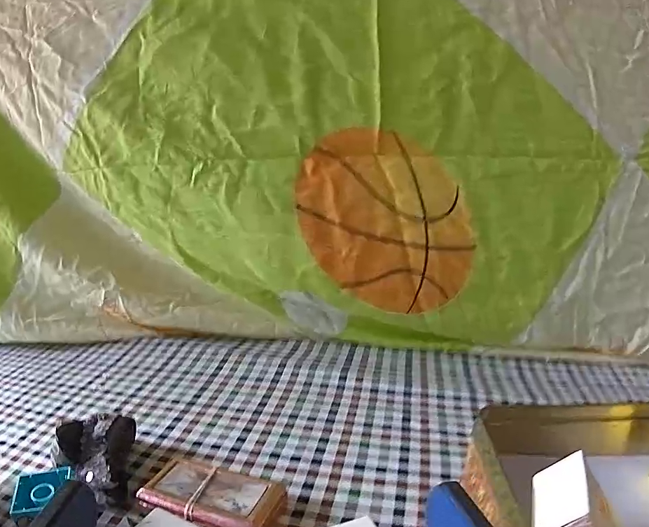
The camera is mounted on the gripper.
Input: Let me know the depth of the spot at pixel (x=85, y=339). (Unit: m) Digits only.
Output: 0.422
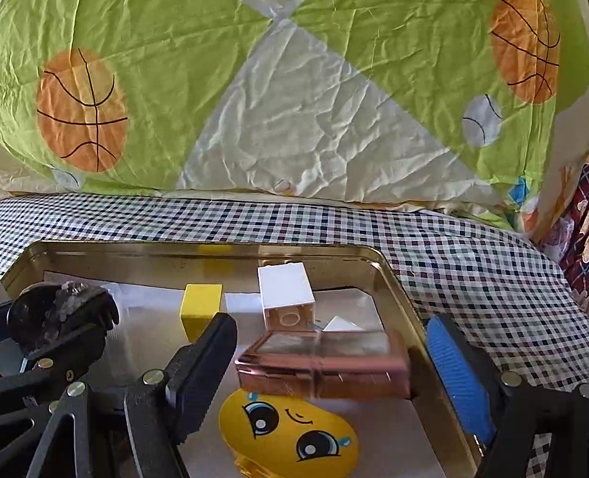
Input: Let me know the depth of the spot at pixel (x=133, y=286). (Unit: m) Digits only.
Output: 0.209
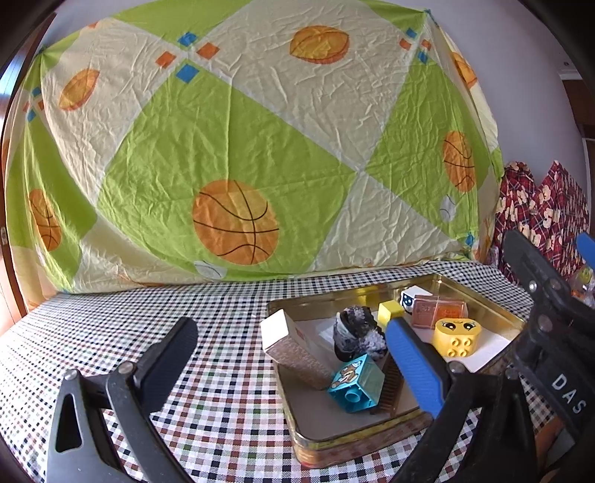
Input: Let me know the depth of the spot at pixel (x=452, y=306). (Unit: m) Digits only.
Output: 0.233
